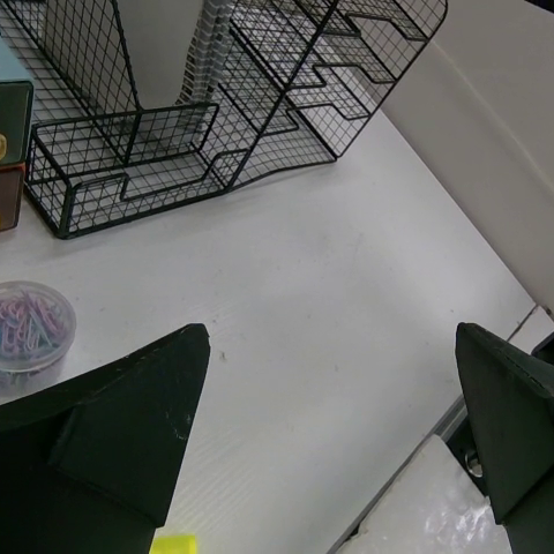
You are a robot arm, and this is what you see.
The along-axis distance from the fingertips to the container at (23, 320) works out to 0.078 meters.
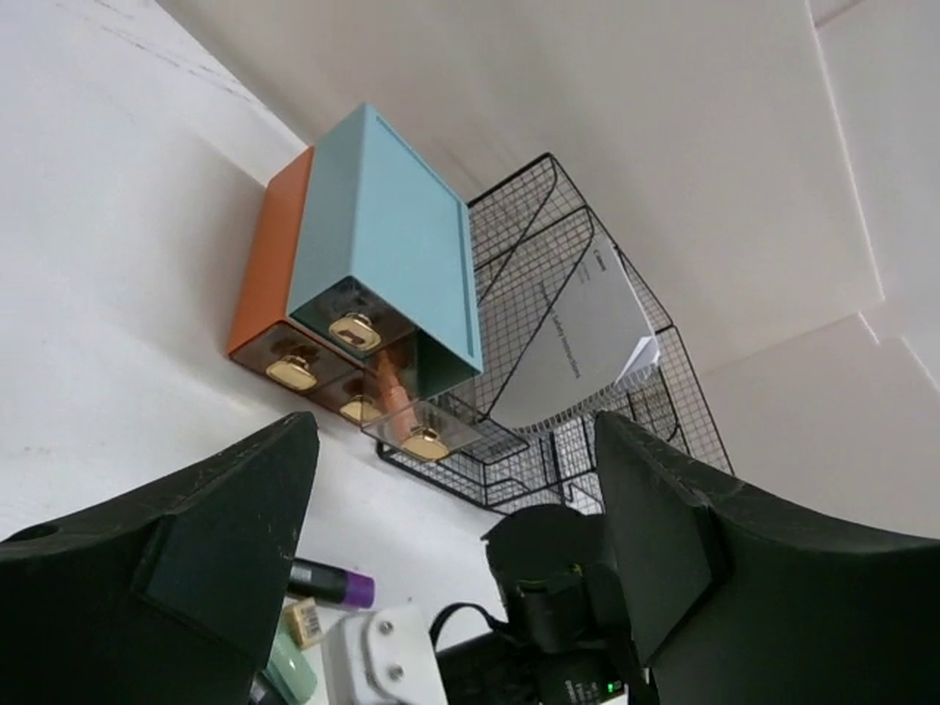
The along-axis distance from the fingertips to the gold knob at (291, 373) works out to 0.202 meters.
